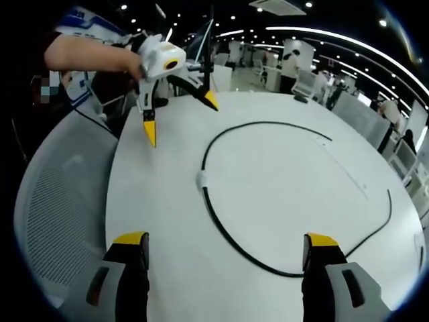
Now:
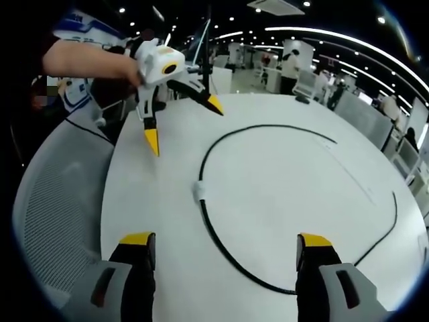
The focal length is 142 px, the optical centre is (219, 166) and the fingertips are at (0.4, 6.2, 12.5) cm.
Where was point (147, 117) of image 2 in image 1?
[146, 109]
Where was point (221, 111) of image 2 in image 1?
[216, 107]
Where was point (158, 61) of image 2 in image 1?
[161, 56]
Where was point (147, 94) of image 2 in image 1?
[147, 88]
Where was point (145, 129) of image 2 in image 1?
[144, 121]
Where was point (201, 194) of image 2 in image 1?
[204, 181]
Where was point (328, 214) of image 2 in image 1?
[323, 208]
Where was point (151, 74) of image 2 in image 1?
[153, 68]
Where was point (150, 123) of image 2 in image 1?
[149, 115]
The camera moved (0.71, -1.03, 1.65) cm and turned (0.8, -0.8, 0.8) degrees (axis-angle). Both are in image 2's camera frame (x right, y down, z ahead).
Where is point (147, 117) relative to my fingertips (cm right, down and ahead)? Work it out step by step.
Same point in image 1: (146, 109)
Lens distortion: too large to triangulate
Estimated depth ≈ 21.7 cm
Right of the camera ≈ -12.8 cm
Down from the camera ≈ -8.6 cm
From the fingertips = (right, down, depth) - fingertips = (-12.8, -8.6, 21.7) - (0.4, 6.2, 12.5) = (-13.2, -14.8, 9.2) cm
Between the fingers? no
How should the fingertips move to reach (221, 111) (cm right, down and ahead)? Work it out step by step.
Same point in image 1: (216, 107)
Lens distortion: small
Corrected for the turn = (216, 107) rotated by (-0.8, 0.8, -0.8) degrees = (217, 109)
Disparity in x = 217 - 221 = -4 px, too small to triangulate
Estimated depth ≈ 29.1 cm
Right of the camera ≈ 0.4 cm
Down from the camera ≈ -11.9 cm
From the fingertips = (right, down, depth) - fingertips = (0.4, -11.9, 29.1) - (0.4, 6.2, 12.5) = (0.0, -18.1, 16.6) cm
Between the fingers? no
